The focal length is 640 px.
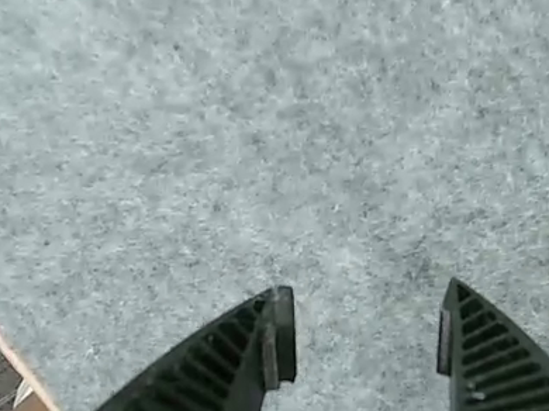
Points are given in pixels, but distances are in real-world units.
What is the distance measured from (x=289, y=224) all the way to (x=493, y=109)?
0.062 meters

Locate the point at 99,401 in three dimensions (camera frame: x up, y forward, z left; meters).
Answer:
(-0.058, 0.196, 0.051)

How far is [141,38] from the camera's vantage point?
169 mm

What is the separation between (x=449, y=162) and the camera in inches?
6.50

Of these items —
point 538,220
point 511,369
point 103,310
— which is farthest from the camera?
point 103,310

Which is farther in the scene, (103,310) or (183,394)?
(103,310)

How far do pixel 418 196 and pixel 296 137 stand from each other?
1.43 inches

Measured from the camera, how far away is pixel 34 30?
173mm

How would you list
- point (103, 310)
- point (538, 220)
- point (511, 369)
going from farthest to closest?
point (103, 310)
point (538, 220)
point (511, 369)

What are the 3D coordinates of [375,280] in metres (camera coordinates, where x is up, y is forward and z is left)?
(-0.021, 0.176, -0.028)

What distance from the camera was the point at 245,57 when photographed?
0.166 meters

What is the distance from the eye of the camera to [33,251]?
18.8 cm

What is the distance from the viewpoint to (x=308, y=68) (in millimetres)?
165

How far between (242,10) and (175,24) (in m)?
0.018

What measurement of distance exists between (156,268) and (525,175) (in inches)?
4.08

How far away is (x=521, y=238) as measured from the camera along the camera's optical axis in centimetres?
16.7

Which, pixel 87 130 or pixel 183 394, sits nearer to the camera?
pixel 183 394

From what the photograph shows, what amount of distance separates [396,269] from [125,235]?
76 mm

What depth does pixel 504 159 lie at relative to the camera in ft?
0.534

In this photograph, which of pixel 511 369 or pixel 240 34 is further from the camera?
pixel 240 34

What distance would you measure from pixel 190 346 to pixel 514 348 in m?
0.053

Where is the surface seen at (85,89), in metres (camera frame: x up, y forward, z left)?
(0.031, 0.175, 0.050)

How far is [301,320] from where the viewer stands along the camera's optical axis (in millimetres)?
181
